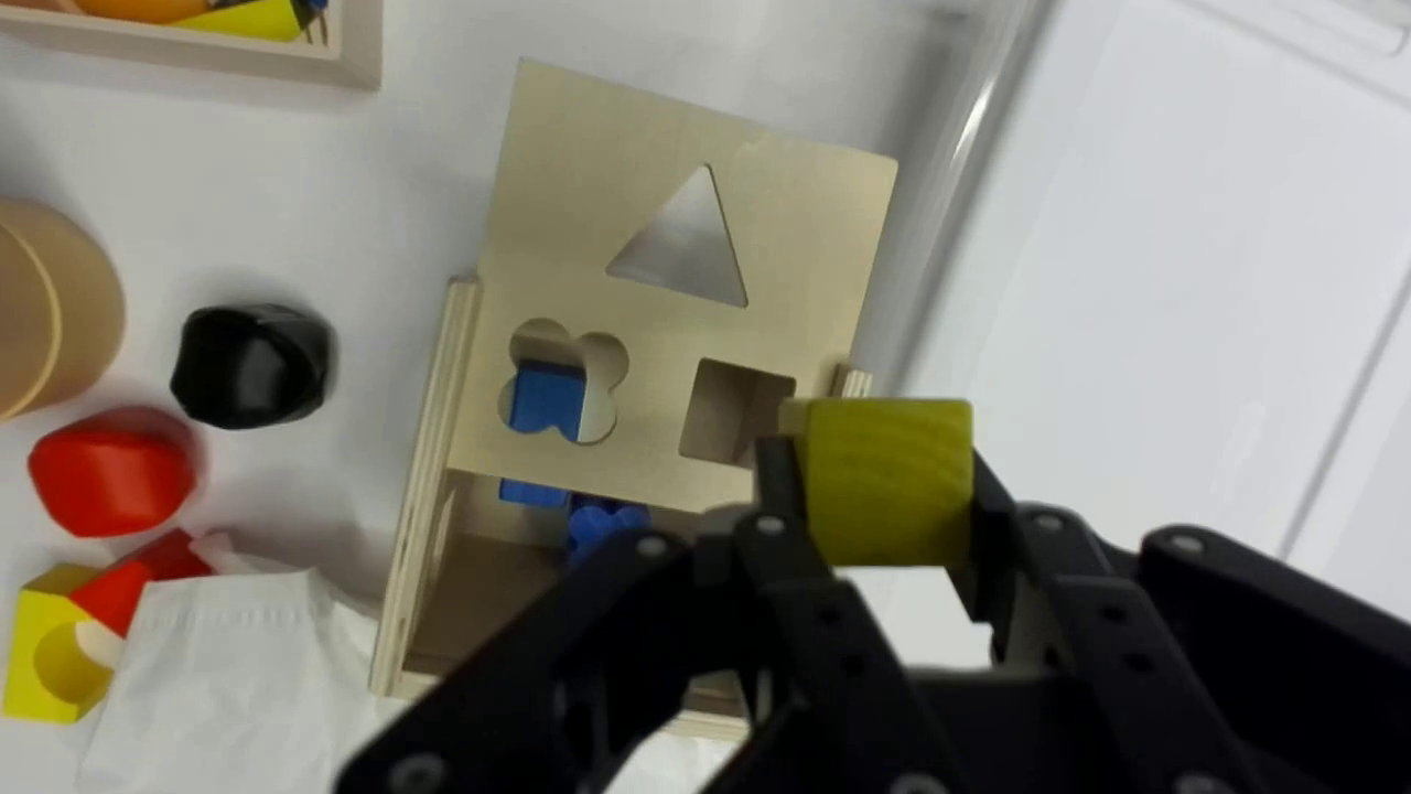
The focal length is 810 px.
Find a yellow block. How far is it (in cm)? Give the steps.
Pixel: (886, 485)
Edge pixels: (804, 482), (972, 482)
Apparent size = 972 - 804 = 168 px
Real size: about 2.9 cm
Depth = focal length * real size / apparent size = 810 * 2.9 / 168 = 14.0 cm
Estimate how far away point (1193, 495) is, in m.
0.329
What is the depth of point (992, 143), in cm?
29.0
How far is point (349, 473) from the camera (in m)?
0.388
